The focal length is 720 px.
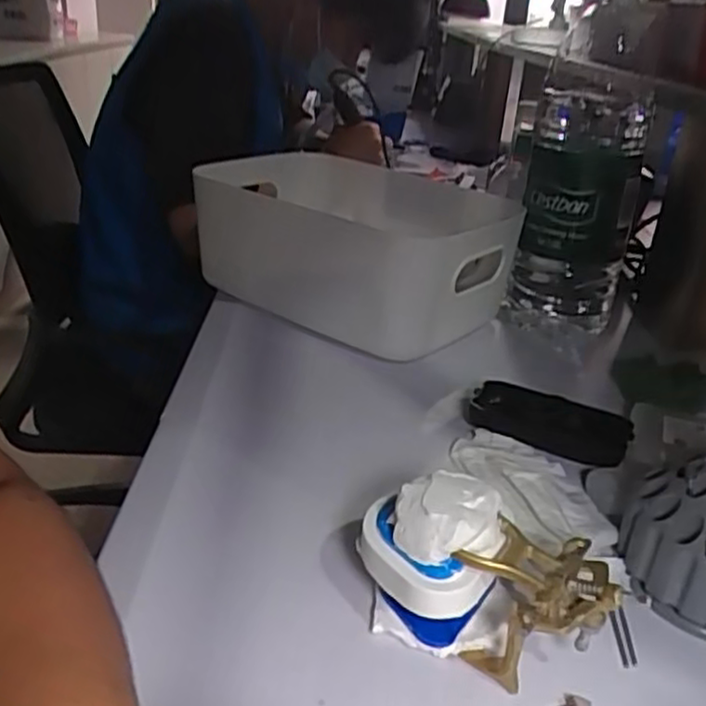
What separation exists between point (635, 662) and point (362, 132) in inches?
33.64

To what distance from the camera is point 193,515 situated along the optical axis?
0.445 meters

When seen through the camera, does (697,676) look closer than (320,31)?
Yes

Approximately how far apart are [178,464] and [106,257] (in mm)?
642

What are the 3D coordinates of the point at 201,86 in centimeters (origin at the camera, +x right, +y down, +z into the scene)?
(-22.9, -40.2, 108.9)

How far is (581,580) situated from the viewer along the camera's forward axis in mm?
326

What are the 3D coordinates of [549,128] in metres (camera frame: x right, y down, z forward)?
(0.184, -0.210, 0.675)

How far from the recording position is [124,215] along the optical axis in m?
1.004

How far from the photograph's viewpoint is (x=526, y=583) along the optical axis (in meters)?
0.323

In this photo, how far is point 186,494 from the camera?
0.460 m

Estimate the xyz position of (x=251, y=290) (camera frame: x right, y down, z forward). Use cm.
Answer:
(-10.0, -6.2, 70.9)

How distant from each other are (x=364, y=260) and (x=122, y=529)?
29.7 cm

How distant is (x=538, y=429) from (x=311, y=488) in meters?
0.171

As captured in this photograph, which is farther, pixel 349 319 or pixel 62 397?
pixel 62 397

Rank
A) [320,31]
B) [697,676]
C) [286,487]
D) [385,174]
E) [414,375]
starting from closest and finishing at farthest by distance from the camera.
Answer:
[697,676] → [286,487] → [414,375] → [385,174] → [320,31]

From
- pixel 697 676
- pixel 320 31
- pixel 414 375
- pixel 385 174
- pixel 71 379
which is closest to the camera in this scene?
pixel 697 676

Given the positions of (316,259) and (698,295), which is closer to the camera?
(316,259)

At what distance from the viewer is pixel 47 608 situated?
0.893 ft

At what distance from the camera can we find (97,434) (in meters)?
1.102

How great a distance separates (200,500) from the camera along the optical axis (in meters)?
0.457

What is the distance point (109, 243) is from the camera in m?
1.033

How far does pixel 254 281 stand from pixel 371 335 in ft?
0.439

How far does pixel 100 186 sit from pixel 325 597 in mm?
819
